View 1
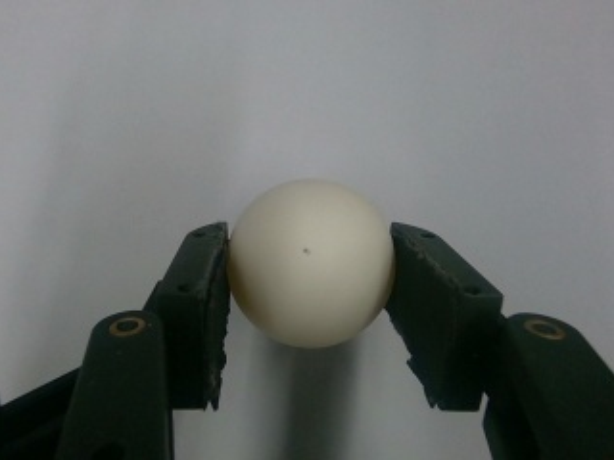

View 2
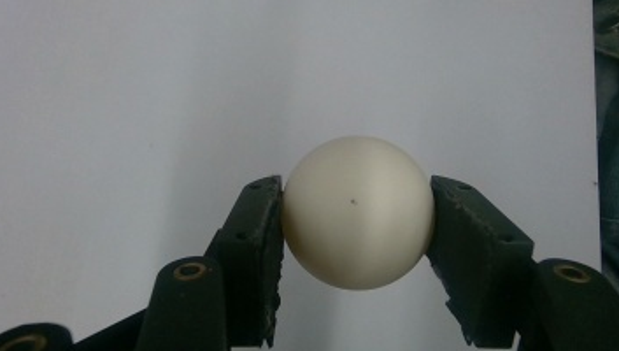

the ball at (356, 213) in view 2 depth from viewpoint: 7.0 centimeters
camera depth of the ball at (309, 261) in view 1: 7.1 centimeters
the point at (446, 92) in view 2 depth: 21.3 centimeters
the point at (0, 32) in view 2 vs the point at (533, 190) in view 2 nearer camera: the point at (533, 190) in view 2
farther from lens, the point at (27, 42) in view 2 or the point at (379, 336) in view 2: the point at (27, 42) in view 2
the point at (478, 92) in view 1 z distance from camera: 15.0 centimeters
